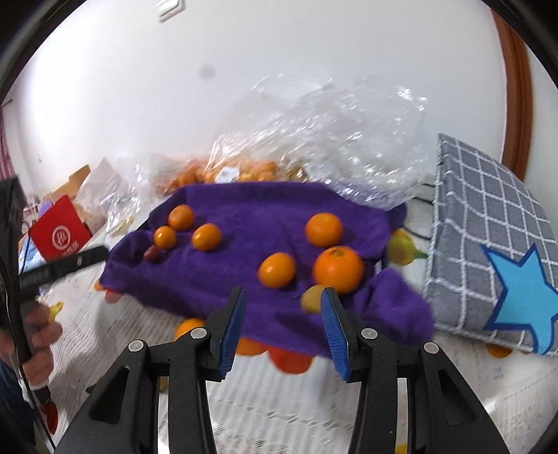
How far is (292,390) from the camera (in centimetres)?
12.8

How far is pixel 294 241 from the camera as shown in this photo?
0.249 m

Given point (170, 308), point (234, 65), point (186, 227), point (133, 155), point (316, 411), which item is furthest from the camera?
point (133, 155)

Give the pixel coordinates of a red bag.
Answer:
[59, 232]

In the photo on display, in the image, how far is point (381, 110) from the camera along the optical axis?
0.208 m

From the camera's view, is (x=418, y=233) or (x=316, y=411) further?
(x=418, y=233)

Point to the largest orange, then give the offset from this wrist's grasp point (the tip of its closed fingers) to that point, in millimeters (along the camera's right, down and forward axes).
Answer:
(337, 269), offset (43, -11, 41)

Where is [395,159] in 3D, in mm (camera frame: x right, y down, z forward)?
(150, -106, 246)

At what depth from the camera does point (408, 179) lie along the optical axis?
23.5 cm

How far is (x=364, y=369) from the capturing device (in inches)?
2.46

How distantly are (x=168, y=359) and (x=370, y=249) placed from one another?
0.596ft

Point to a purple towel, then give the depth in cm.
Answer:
(244, 251), 25.0 cm

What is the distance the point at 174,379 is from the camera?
0.050 meters

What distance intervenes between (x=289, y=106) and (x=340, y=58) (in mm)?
152

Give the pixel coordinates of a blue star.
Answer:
(493, 254)

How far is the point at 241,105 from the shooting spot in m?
0.368

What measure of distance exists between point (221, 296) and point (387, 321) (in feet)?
0.496

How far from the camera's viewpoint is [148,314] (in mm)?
195

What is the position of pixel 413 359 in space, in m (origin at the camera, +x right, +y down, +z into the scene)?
(0.051, 0.047, 0.062)

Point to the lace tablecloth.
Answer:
(279, 401)

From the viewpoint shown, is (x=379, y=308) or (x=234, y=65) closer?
(x=379, y=308)

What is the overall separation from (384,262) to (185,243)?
0.246 m
